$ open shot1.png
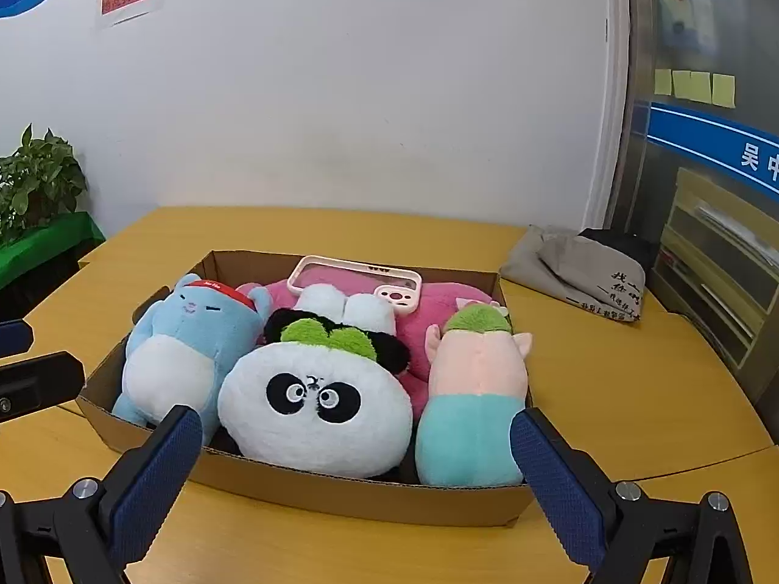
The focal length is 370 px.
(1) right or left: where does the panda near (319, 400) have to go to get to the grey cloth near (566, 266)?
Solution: right
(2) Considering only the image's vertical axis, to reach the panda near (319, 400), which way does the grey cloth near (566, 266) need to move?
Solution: down
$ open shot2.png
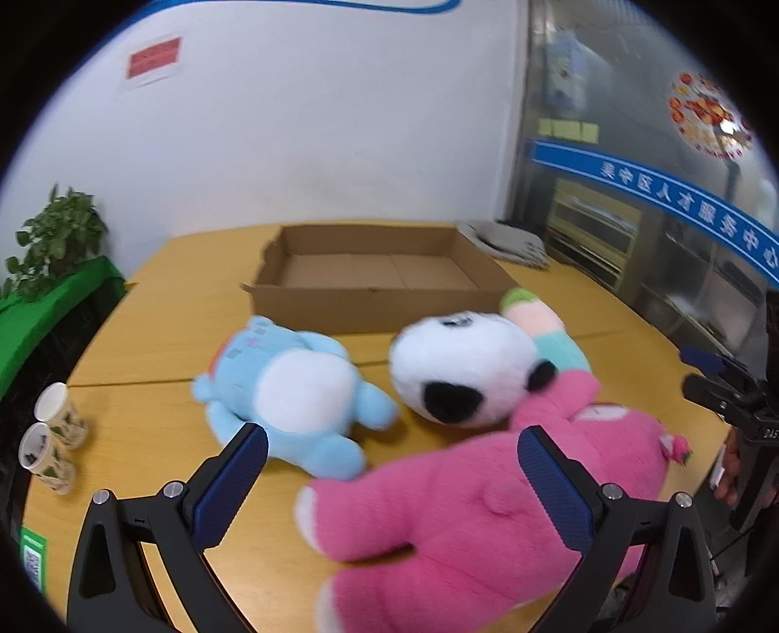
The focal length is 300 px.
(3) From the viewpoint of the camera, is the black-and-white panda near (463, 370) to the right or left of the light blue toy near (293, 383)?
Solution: right
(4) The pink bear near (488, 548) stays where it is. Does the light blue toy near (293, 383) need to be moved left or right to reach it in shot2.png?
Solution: right
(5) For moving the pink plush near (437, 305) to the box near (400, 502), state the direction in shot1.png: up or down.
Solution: down
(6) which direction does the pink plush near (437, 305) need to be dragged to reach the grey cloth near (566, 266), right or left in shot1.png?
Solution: right
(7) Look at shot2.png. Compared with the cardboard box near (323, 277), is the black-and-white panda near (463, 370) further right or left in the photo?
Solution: right
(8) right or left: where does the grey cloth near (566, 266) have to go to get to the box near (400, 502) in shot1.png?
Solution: left
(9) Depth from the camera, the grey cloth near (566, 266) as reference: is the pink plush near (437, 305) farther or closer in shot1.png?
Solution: closer
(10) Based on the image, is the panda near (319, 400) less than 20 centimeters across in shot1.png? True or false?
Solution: true
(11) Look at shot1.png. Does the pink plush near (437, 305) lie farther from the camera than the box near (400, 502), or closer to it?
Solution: farther
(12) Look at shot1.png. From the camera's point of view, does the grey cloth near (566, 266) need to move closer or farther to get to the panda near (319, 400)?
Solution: closer
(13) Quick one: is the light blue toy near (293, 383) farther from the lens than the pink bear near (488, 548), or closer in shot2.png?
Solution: farther
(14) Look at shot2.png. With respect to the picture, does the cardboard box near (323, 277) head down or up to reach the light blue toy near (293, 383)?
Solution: down
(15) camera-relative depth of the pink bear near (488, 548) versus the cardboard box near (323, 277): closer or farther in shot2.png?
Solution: closer
